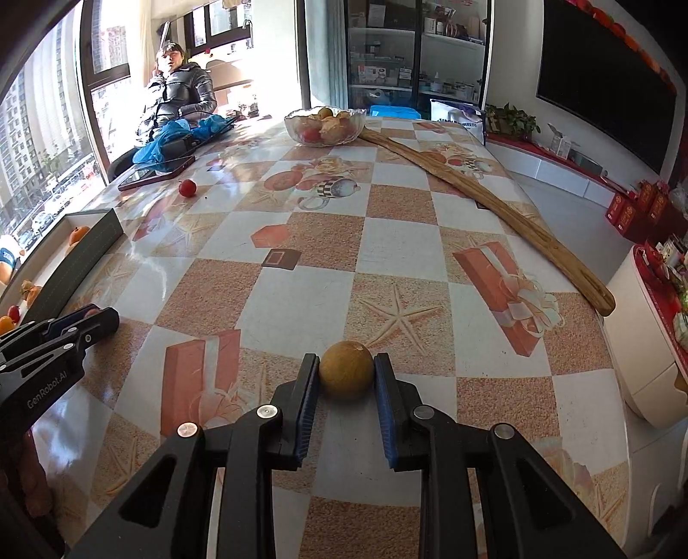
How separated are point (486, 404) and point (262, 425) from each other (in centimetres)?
10.6

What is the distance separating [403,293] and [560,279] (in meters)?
0.14

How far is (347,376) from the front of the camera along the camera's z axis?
0.10m

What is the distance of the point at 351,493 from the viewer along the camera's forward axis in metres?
0.09

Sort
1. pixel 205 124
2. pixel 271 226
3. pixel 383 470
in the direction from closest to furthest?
pixel 383 470 < pixel 271 226 < pixel 205 124

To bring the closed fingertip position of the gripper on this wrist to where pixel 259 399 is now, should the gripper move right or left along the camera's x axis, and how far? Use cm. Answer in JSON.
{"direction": "left", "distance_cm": 4.4}

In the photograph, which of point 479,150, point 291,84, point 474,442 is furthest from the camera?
point 291,84

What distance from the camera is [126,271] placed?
18.1 centimetres

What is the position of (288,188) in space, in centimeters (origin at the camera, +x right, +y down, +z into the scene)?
(-6.0, -10.9, 25.4)

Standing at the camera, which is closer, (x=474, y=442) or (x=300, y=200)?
(x=474, y=442)

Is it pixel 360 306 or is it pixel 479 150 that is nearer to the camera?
pixel 360 306

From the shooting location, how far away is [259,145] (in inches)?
14.69

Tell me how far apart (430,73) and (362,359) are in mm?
1926

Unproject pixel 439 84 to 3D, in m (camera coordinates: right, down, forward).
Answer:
(0.614, -1.399, 1.279)

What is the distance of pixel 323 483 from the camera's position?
92mm

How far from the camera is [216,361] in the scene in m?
0.13

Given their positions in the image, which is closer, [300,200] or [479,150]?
[300,200]

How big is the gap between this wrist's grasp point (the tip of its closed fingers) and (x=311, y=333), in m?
0.03

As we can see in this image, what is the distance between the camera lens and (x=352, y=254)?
0.18m

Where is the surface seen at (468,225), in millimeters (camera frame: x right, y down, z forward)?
(107, -60, 210)

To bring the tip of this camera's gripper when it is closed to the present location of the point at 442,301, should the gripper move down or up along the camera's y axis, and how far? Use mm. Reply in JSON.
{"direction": "up", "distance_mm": 32}

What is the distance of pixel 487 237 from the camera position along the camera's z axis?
0.650 feet

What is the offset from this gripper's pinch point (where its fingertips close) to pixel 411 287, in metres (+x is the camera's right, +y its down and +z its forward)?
(0.039, -0.040, 0.034)

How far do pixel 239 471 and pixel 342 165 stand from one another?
311mm

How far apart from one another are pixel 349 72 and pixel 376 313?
182.4 cm

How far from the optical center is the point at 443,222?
0.691 ft

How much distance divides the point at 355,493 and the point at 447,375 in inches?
2.88
